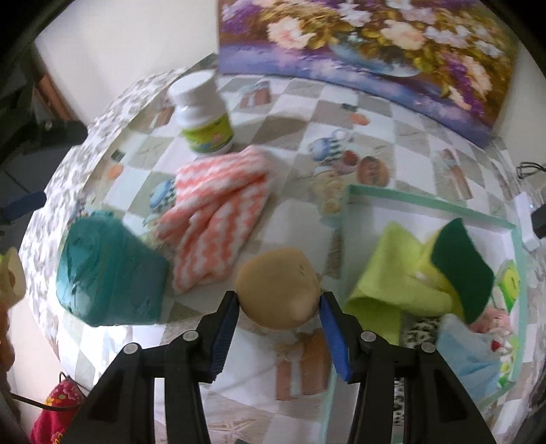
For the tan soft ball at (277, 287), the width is 1.8 inches.
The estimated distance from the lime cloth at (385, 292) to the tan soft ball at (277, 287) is 3.1 inches.
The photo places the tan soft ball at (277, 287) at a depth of 4.3 inches.
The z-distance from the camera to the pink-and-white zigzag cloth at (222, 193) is 7.0 inches.
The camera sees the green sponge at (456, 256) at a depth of 5.5 inches.
